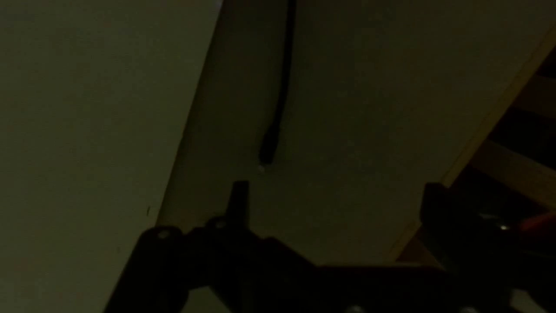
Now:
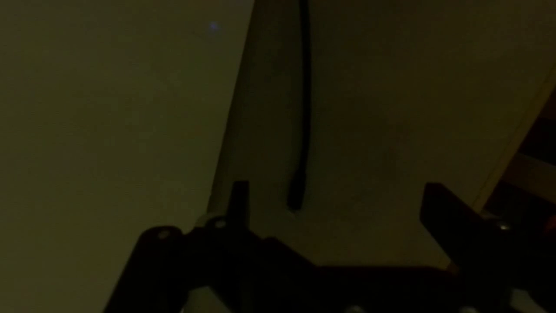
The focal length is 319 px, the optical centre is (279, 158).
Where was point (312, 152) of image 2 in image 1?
[289, 107]
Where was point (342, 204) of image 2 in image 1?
[314, 164]
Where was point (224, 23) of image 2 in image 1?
out of view
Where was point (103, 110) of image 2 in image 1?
[76, 34]
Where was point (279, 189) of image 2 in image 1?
[252, 142]
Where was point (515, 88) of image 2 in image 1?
[497, 65]
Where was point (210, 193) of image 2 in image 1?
[182, 136]
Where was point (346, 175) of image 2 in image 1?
[321, 135]
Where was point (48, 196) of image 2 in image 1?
[13, 119]
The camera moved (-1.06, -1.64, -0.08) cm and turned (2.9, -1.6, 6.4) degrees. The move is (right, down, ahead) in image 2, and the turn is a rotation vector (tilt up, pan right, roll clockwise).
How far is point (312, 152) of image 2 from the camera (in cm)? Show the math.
Match in image 1: (289, 107)
Lens distortion: small
Without the rotation = (289, 107) rotated by (-2.9, 1.6, -6.4) degrees = (293, 122)
Disparity in y = 122 − 152 = -30 px
Pixels from centre = 122 − 158 = -36 px
Depth = (focal length × move down − pixels from centre × move ahead) ÷ disparity = (319 × (-1.64) − (-36) × (-0.08)) ÷ (-30) = (-523.16 − 2.88) ÷ (-30) = -526.04 ÷ (-30) = 17.5 cm
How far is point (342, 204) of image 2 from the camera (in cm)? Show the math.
Match in image 1: (314, 164)
Lens distortion: small
Without the rotation = (314, 164) rotated by (-2.9, 1.6, -6.4) degrees = (324, 176)
Disparity in y = 176 − 204 = -28 px
Pixels from centre = 176 − 158 = 18 px
Depth = (focal length × move down − pixels from centre × move ahead) ÷ disparity = (319 × (-1.64) − 18 × (-0.08)) ÷ (-28) = (-523.16 − (-1.44)) ÷ (-28) = -521.72 ÷ (-28) = 18.6 cm
